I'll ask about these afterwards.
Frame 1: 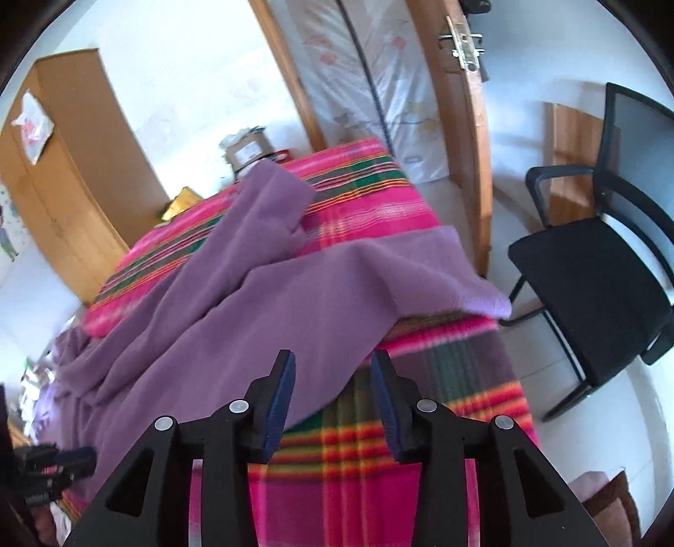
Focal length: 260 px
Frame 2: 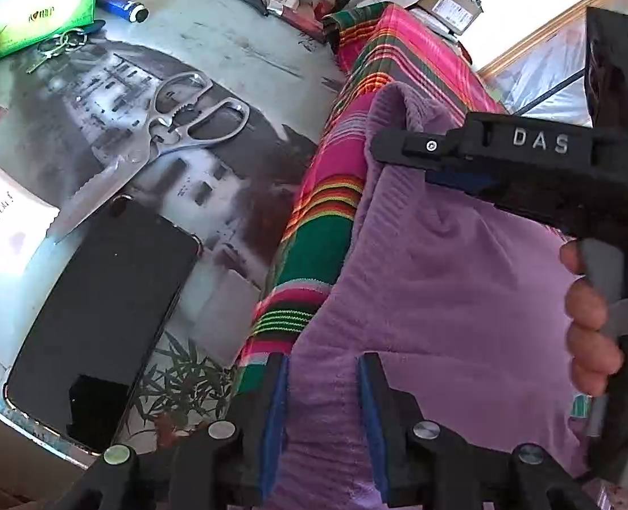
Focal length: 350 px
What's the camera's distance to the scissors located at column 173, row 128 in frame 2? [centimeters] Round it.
27 centimeters.
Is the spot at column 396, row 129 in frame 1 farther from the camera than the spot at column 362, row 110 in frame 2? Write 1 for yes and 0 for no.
1
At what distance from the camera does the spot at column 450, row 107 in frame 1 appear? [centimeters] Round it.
106 centimeters.
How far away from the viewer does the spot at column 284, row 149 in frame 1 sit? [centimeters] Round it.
124 centimeters.
